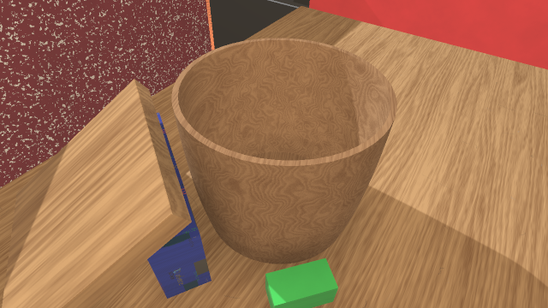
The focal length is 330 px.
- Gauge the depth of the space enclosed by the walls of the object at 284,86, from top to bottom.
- Roughly 12.3 centimetres
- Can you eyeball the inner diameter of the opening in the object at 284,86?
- Roughly 14.3 centimetres
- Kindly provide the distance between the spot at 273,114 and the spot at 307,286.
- Roughly 16.7 centimetres
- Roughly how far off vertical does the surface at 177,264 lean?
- Roughly 0 degrees
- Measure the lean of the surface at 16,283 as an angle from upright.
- Roughly 55 degrees
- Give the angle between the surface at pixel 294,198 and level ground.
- Roughly 89 degrees
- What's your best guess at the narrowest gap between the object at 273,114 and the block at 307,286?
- Roughly 1.0 centimetres
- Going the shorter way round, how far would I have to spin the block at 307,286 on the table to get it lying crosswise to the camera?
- Roughly 16 degrees
